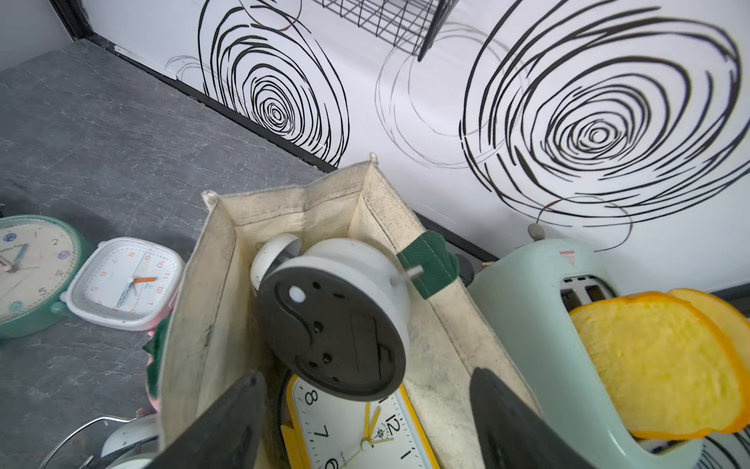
Operator: Relative move from jaws to the canvas bag at (324, 203)? Give it in metres.
Robot: 0.035 metres left, 0.016 metres up, 0.129 metres forward
